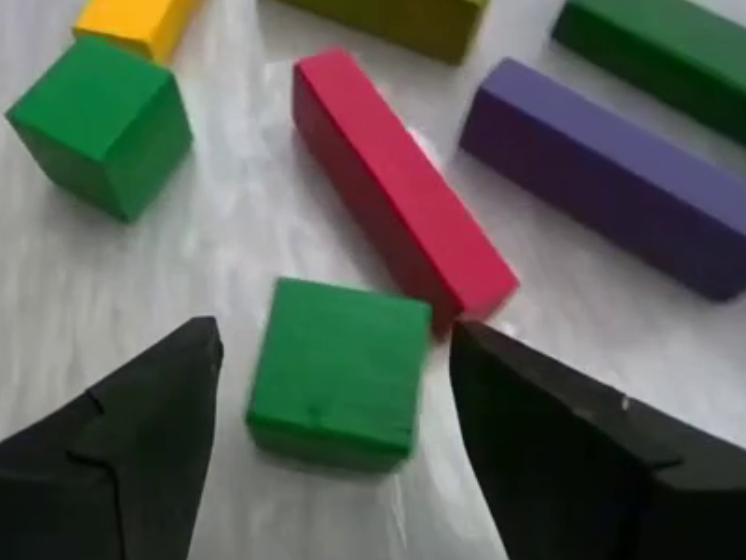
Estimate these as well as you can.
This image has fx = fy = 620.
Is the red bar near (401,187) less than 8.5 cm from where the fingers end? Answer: Yes.
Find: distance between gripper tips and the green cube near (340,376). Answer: I'd put it at 1.0 cm.
